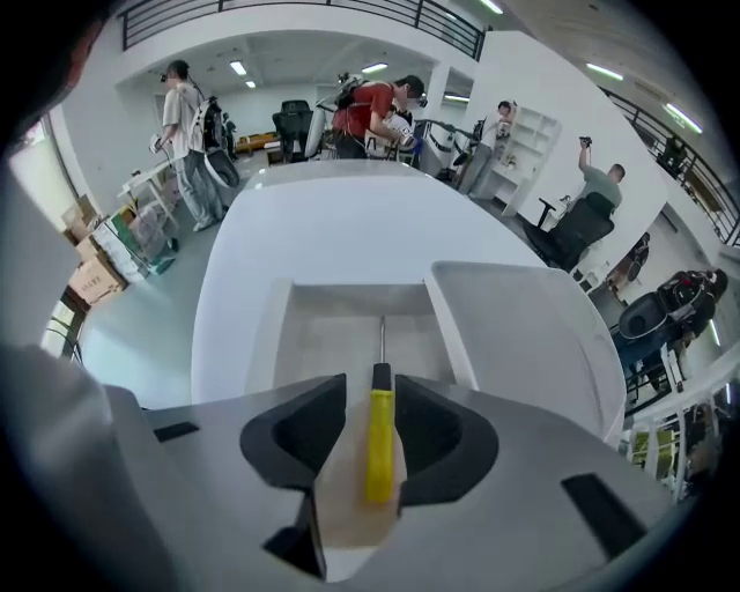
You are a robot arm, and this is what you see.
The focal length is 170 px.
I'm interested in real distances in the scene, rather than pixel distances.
Measured point to point, the point at (337, 165) and the point at (464, 171) are 2.76 meters apart.
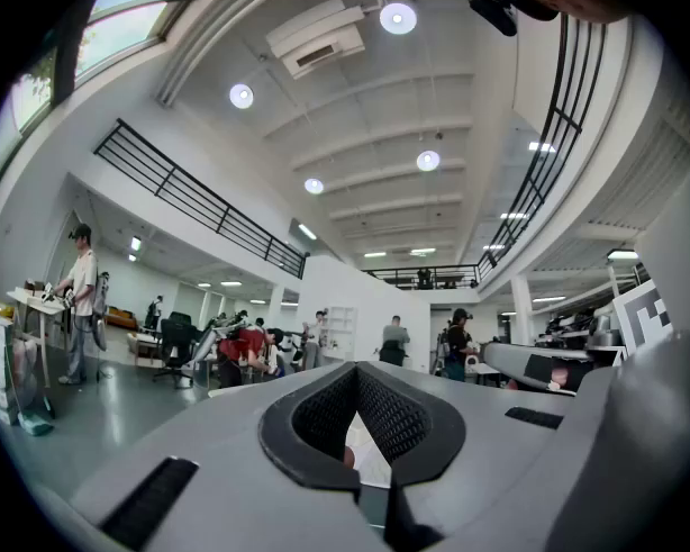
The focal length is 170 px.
Measured point to point, the point at (386, 302) and the point at (266, 201) are 4.27 meters apart.
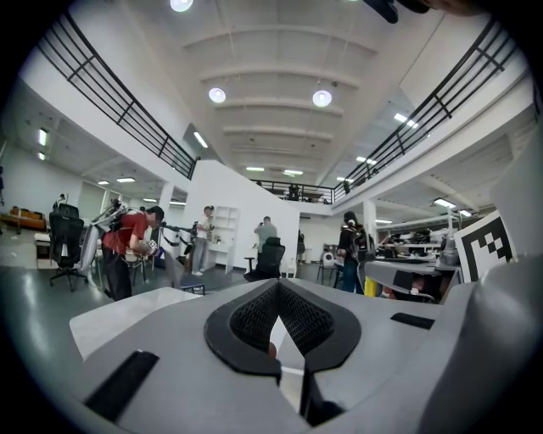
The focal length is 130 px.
Measured point to point, the point at (309, 102) and the point at (316, 108) are 0.37 meters apart.
